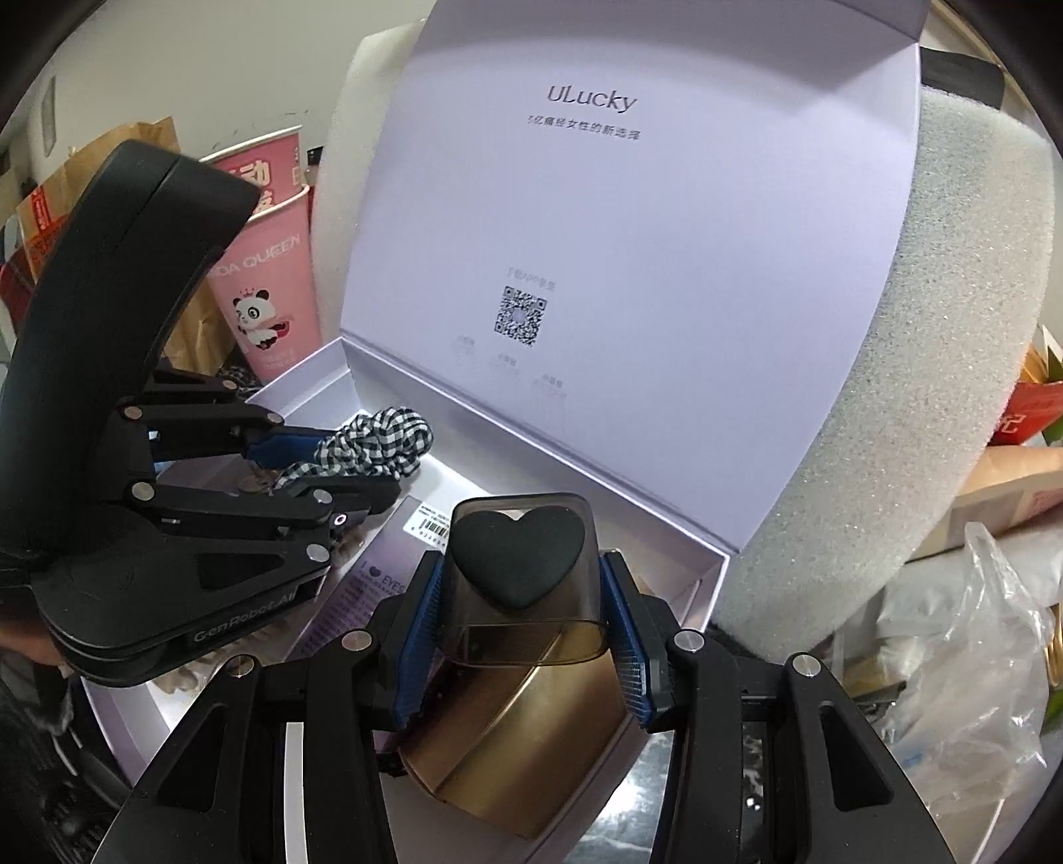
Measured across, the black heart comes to 0.032m.
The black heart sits 0.098m from the camera.
